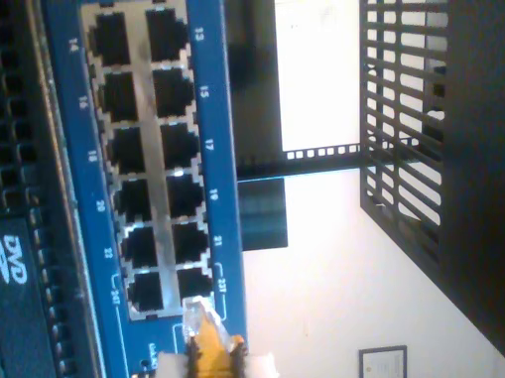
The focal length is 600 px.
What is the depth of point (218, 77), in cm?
15.9
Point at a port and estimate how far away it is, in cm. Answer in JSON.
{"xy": [192, 284], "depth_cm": 17.9}
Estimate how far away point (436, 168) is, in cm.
41.7
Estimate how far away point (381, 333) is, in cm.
360.2
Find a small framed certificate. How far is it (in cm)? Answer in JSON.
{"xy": [383, 373], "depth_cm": 382.1}
